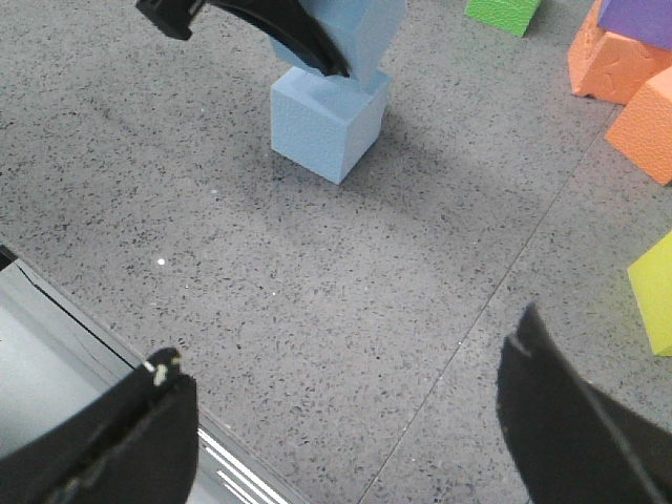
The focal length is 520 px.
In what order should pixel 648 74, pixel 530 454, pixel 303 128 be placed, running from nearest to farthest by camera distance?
pixel 530 454 < pixel 303 128 < pixel 648 74

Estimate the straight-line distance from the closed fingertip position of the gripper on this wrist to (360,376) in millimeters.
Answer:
187

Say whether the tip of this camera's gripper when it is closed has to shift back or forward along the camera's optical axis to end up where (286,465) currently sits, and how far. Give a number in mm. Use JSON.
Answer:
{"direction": "forward", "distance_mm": 151}

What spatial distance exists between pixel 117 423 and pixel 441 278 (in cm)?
27.5

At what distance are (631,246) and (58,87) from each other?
1.433 ft

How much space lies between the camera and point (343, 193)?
0.368 metres

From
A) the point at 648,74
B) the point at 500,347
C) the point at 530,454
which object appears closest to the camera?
the point at 530,454

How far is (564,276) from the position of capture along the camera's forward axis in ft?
1.140

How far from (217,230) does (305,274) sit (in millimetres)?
66

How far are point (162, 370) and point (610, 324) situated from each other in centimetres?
31.2

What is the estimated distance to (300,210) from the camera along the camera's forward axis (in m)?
0.357

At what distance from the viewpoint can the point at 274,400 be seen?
285mm

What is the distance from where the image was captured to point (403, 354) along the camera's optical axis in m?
0.306

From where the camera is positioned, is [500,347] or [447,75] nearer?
[500,347]

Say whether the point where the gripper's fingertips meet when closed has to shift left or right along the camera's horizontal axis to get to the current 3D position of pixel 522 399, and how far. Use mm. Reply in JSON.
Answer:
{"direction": "right", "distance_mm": 34}

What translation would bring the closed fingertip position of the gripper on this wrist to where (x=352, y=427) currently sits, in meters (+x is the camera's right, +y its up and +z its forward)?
(0.008, -0.070, 0.164)

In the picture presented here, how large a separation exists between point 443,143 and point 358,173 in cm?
7.7

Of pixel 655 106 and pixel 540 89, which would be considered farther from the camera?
pixel 540 89

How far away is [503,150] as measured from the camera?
407 millimetres

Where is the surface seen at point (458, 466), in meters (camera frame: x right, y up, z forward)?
(0.066, -0.120, 0.275)

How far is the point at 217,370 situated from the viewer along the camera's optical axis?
0.291m

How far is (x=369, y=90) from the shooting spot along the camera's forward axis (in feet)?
1.120

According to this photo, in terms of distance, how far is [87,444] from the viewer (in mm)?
76

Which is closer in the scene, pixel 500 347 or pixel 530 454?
pixel 530 454

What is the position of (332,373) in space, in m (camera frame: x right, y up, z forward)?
(0.000, -0.076, 0.296)

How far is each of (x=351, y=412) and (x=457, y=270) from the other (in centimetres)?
11.8

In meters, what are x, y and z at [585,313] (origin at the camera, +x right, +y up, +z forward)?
(0.162, -0.047, 0.334)
